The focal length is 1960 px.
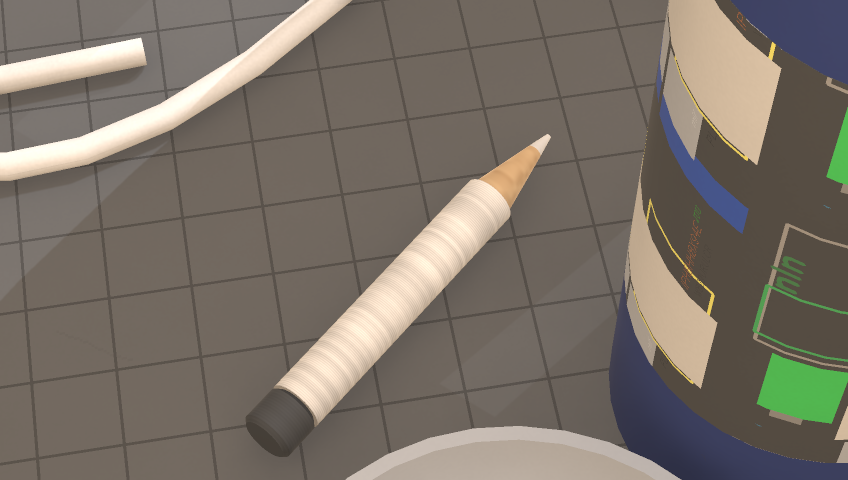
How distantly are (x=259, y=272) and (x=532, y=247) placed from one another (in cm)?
6.1

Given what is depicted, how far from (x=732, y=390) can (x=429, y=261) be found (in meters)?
0.089

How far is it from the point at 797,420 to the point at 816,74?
9.6cm

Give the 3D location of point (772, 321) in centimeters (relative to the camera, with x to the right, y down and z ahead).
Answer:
(5.9, 1.4, 33.0)

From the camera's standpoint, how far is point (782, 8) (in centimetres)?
27.2

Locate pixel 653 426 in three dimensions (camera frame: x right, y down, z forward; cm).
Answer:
(4.6, 3.7, 39.0)

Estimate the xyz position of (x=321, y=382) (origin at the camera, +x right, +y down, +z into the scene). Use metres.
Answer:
(-0.021, 0.030, 0.406)

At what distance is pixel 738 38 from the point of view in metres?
0.285

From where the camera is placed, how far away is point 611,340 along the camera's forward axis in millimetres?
424

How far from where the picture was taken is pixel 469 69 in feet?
1.523

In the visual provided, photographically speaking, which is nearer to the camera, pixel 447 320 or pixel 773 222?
pixel 773 222

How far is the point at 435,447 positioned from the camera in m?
0.381

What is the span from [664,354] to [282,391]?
84 millimetres

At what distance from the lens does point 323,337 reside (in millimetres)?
413

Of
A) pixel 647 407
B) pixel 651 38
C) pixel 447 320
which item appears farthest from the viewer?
pixel 651 38

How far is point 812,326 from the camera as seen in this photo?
326 millimetres

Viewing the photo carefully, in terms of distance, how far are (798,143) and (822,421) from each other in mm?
79

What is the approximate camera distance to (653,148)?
33.8cm

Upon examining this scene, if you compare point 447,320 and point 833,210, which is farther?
point 447,320

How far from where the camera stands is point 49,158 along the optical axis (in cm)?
44.3

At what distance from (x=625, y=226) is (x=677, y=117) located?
0.123 metres

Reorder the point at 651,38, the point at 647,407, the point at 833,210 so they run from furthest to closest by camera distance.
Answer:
the point at 651,38, the point at 647,407, the point at 833,210
